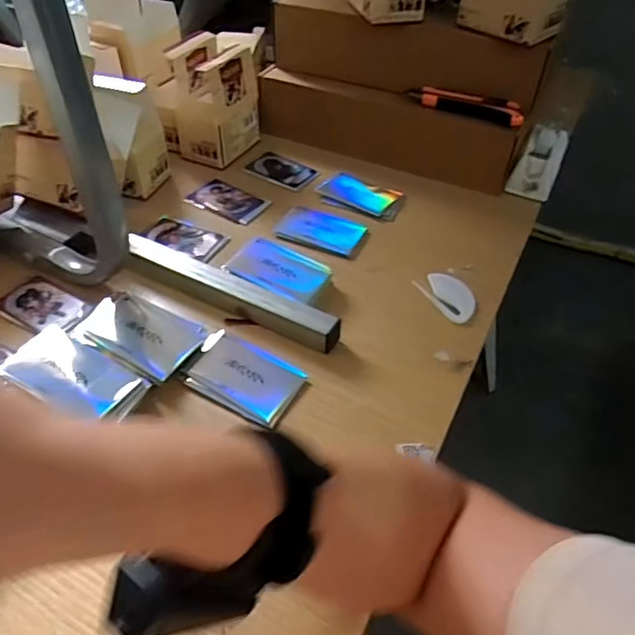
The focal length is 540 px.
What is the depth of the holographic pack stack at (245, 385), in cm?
46.8
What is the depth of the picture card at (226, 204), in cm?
66.5
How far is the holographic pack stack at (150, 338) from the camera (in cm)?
48.6
